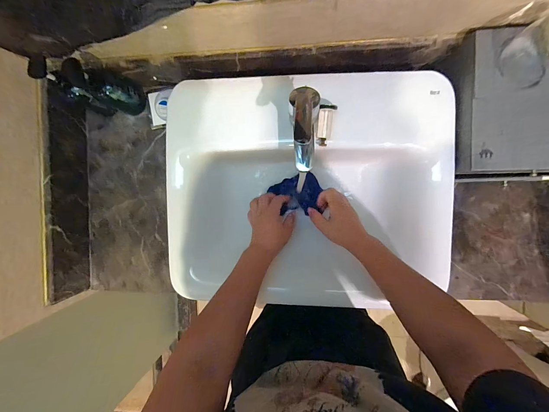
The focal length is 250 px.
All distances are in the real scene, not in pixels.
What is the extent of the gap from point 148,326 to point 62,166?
1.841 feet

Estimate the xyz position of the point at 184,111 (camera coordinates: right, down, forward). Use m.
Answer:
(-0.177, -0.185, 0.490)

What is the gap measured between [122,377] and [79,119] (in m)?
0.73

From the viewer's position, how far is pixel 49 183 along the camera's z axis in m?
0.53

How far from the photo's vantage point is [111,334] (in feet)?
2.37

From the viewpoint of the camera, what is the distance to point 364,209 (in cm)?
55.3

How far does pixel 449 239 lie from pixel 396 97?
277 millimetres

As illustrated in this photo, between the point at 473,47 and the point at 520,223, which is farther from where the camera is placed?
the point at 520,223

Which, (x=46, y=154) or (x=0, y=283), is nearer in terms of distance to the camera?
(x=0, y=283)

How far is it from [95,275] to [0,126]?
370 millimetres

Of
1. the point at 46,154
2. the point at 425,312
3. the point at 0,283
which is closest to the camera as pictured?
the point at 425,312

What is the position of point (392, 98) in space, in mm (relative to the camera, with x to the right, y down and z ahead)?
(220, -200, 466)

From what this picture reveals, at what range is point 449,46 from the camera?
44.8 centimetres

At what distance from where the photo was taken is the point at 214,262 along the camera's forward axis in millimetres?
553

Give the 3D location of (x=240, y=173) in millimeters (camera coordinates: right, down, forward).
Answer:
(-75, -73, 557)

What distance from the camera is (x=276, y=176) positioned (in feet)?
1.95

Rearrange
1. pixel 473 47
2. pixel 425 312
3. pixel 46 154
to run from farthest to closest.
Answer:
pixel 46 154, pixel 473 47, pixel 425 312

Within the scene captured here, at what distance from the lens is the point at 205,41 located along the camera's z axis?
453 millimetres

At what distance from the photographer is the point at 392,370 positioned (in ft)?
1.67

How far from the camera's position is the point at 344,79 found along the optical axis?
0.49m

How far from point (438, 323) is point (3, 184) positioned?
0.77 meters

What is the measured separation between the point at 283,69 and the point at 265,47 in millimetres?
68

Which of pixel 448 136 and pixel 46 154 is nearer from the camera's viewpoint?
pixel 448 136
